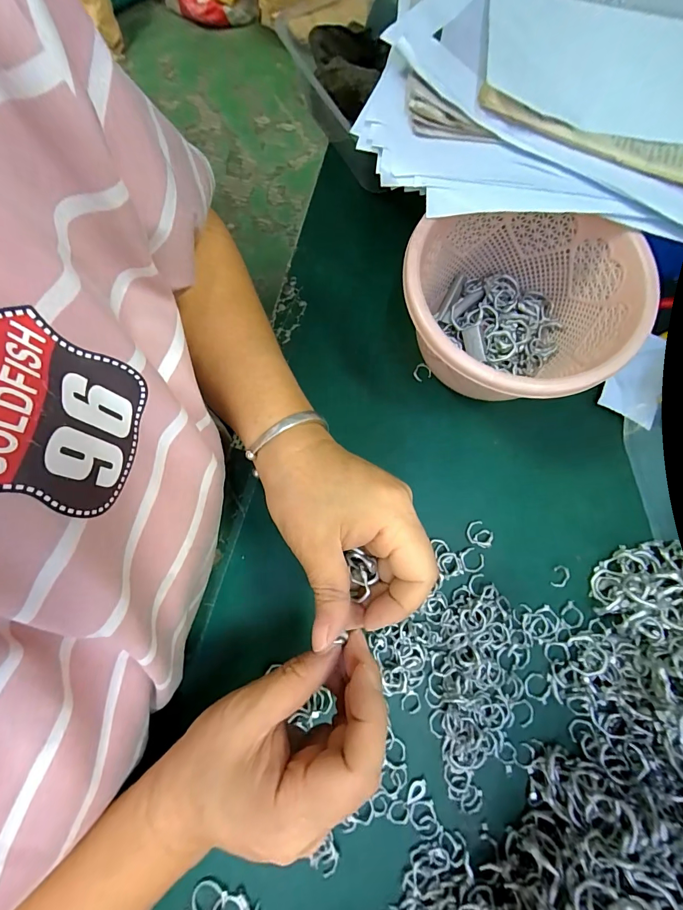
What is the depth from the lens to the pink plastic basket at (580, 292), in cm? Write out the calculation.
Edge pixels: (403, 297), (660, 297)
Actual size across the line of sight ≈ 18.4 cm
Apparent size = 660 - 403 = 257 px
Focal length ≈ 380 px
Distance from the camera = focal length * actual size / apparent size = 380 * 18.4 / 257 = 27.2 cm
